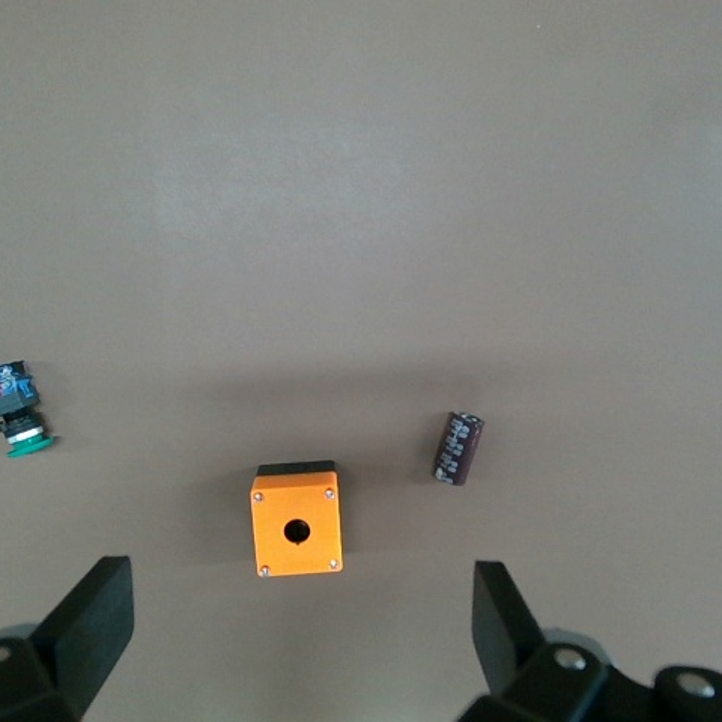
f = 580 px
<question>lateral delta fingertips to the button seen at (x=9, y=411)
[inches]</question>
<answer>Left: 10.7 inches</answer>
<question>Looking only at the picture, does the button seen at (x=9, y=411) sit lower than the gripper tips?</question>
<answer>No</answer>
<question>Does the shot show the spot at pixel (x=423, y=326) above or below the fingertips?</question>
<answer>Above</answer>
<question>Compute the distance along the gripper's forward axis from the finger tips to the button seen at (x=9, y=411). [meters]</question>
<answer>0.327 meters</answer>
